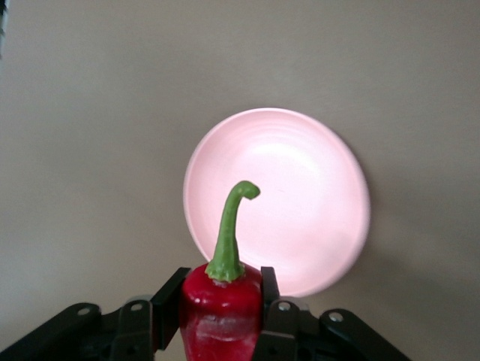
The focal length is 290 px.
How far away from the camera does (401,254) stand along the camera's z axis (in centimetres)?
27.7

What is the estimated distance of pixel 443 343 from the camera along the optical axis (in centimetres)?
27.1

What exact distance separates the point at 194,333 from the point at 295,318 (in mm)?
46

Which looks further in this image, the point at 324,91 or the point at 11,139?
the point at 11,139

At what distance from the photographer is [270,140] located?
306 millimetres

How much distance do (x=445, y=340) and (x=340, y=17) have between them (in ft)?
1.045

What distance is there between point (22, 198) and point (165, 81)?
372 millimetres

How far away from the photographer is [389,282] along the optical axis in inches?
11.20

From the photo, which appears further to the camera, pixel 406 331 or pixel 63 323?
pixel 406 331

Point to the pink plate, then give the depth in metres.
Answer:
[301,202], 0.305 metres

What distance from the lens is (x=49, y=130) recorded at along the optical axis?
0.468m

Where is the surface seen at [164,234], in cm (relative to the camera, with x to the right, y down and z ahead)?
(-10.7, 7.0, 39.6)

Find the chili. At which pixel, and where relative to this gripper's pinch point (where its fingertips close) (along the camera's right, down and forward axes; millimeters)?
[220, 309], offset (1, -10, -43)

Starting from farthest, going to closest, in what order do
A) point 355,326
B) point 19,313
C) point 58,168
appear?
1. point 19,313
2. point 58,168
3. point 355,326

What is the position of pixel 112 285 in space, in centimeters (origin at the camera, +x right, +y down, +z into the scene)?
(-20.2, 15.8, 45.0)

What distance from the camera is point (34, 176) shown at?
0.499 metres

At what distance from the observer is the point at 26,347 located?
93mm

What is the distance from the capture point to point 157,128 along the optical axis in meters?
0.379

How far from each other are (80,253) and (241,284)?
0.441 metres
